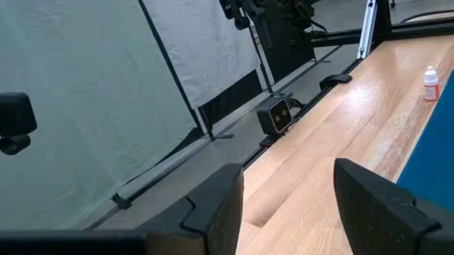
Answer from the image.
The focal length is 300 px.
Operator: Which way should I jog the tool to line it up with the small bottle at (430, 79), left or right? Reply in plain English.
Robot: To reach the small bottle at (430, 79), the hand has to go right.
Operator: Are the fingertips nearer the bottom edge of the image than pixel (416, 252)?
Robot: No.
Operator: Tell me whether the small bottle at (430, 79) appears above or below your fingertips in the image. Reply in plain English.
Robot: In the image, the small bottle at (430, 79) is above the fingertips.
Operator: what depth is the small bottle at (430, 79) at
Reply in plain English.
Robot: From the look of it, the small bottle at (430, 79) is 42.4 centimeters from the camera.
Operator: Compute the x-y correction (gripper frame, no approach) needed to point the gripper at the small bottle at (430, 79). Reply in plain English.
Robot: In the tool frame, pointing the fingers straight at the small bottle at (430, 79) calls for a shift of 23.2 centimeters right and 4.2 centimeters down.
